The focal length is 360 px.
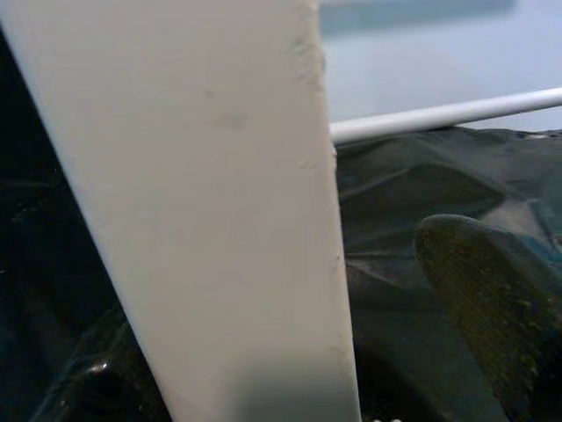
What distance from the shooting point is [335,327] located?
0.061 m

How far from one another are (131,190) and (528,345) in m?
0.069

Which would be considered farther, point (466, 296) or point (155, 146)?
point (466, 296)

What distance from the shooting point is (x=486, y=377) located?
0.069 metres

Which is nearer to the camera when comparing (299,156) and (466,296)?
(299,156)

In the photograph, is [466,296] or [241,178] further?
[466,296]

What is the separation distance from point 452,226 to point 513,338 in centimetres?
2.8

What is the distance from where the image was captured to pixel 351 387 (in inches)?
2.57

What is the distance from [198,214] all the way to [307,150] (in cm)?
1.9

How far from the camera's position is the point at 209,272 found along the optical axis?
0.056 metres

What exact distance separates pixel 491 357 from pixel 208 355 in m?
0.053

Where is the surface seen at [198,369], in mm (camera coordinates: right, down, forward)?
(-15, 28, 61)

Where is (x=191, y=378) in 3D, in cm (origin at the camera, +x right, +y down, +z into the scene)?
(-1.6, 3.0, 6.2)

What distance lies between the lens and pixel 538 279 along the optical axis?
0.200 ft

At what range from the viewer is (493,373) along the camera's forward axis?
2.64 inches

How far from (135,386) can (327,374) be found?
33 millimetres

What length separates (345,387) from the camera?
6.5 centimetres

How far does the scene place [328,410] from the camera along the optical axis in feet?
0.215

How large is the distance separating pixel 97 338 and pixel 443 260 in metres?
0.074

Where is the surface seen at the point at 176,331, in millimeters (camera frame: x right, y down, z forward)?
(-17, 21, 59)

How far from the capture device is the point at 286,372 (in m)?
0.062
